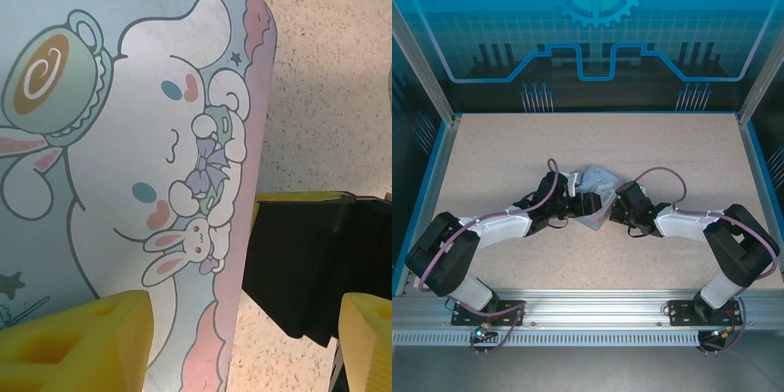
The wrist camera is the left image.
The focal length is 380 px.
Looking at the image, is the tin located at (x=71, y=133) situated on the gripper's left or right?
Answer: left
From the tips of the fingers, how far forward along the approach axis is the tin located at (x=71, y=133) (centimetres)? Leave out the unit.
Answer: 1.5
